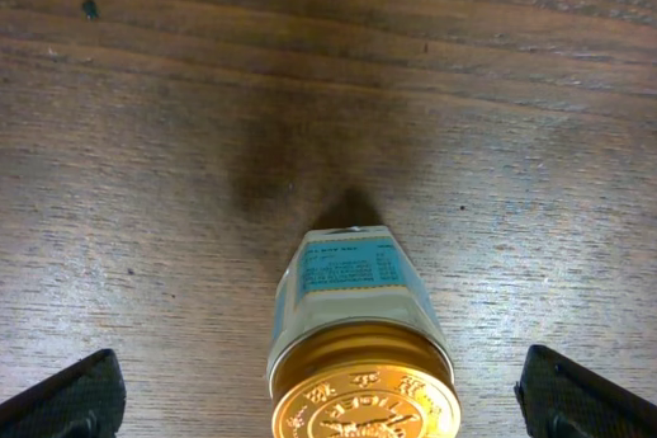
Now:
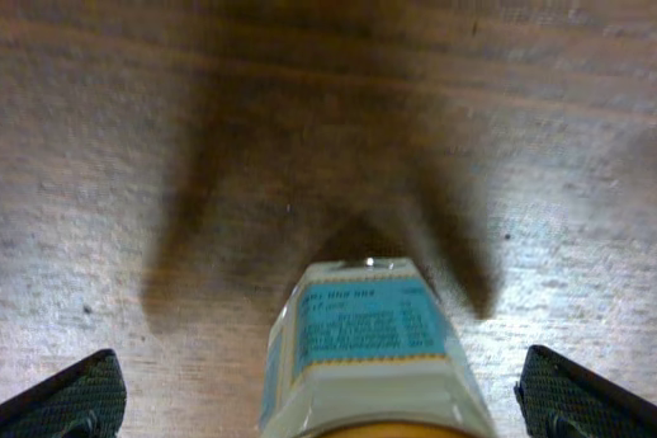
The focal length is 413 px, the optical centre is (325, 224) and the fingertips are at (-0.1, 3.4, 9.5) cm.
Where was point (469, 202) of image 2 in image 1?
[430, 180]
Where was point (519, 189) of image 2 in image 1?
[468, 170]
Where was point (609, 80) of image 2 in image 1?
[528, 85]
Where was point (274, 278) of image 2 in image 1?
[280, 244]
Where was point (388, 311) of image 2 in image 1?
[366, 259]
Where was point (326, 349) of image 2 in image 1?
[320, 283]
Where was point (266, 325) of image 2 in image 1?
[274, 283]
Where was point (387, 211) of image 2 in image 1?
[366, 188]
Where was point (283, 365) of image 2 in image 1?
[288, 302]
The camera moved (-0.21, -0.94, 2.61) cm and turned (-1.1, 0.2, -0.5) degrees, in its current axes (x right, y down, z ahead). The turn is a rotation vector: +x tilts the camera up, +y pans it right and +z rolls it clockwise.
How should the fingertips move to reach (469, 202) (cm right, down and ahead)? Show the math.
In image 1: (430, 180)
Lens distortion: small
Without the rotation = (430, 180) rotated by (1.1, -0.2, 0.5) degrees = (429, 173)
Parallax in x = 429 - 469 = -40 px
Pixels from centre = 429 - 325 = 104 px
Depth = (focal length * move right - pixels from centre * move ahead) / parallax = (413 * (-0.21) - 104 * 2.61) / (-40) = (-86.73 - 271.44) / (-40) = -358.17 / (-40) = 9.0 cm
Right of the camera = (x - centre x) * depth / focal length = (469 - 325) * 9.0 / 413 = 3.1 cm
Down from the camera = (y - centre y) * depth / focal length = (202 - 224) * 9.0 / 413 = -0.5 cm
Offset = (right, down, depth) - fingertips = (3.1, -0.5, 9.0) - (-0.1, 3.4, 9.5) = (3.2, -3.9, -0.5) cm
Between the fingers? no
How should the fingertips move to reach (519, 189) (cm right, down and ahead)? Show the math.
In image 1: (468, 170)
Lens distortion: small
Without the rotation = (468, 170) rotated by (1.1, -0.2, 0.5) degrees = (467, 163)
Parallax in x = 467 - 519 = -52 px
Pixels from centre = 467 - 325 = 142 px
Depth = (focal length * move right - pixels from centre * move ahead) / parallax = (413 * (-0.21) - 142 * 2.61) / (-52) = (-86.73 - 370.62) / (-52) = -457.35 / (-52) = 8.8 cm
Right of the camera = (x - centre x) * depth / focal length = (519 - 325) * 8.8 / 413 = 4.1 cm
Down from the camera = (y - centre y) * depth / focal length = (189 - 224) * 8.8 / 413 = -0.7 cm
Offset = (right, down, depth) - fingertips = (4.1, -0.7, 8.8) - (-0.1, 3.4, 9.5) = (4.2, -4.1, -0.7) cm
Between the fingers? no
